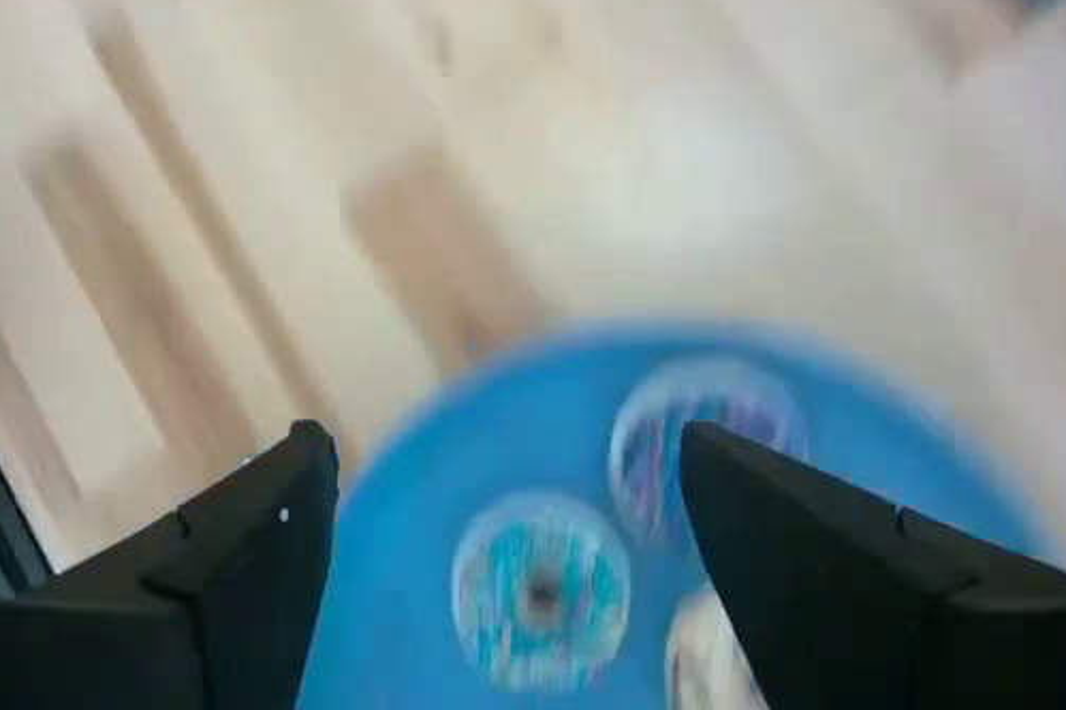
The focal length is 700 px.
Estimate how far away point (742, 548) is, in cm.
8.8
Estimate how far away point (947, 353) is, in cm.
19.8
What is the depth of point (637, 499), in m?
0.187
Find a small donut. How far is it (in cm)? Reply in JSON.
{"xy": [539, 567], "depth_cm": 18.7}
